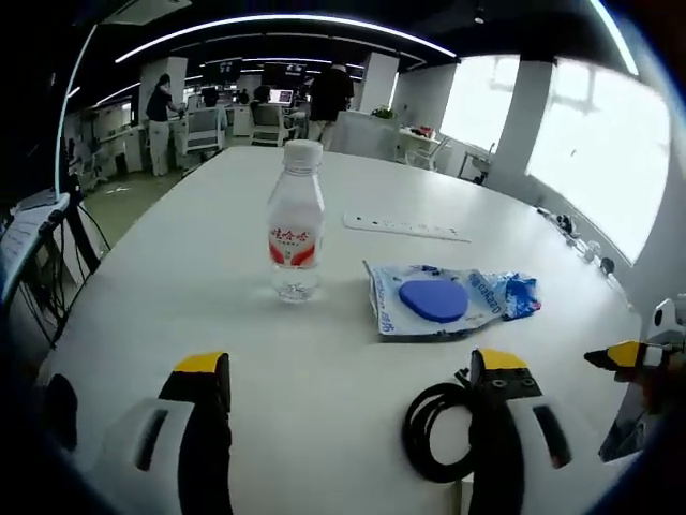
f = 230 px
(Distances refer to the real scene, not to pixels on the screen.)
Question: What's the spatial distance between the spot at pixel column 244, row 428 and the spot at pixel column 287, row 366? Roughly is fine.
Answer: approximately 8 centimeters

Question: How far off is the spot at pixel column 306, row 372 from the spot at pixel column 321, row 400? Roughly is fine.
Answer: approximately 3 centimeters

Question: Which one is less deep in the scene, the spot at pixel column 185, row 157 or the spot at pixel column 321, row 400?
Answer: the spot at pixel column 321, row 400

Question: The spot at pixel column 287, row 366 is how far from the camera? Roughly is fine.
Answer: approximately 20 centimeters

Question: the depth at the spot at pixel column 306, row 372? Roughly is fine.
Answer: approximately 20 centimeters

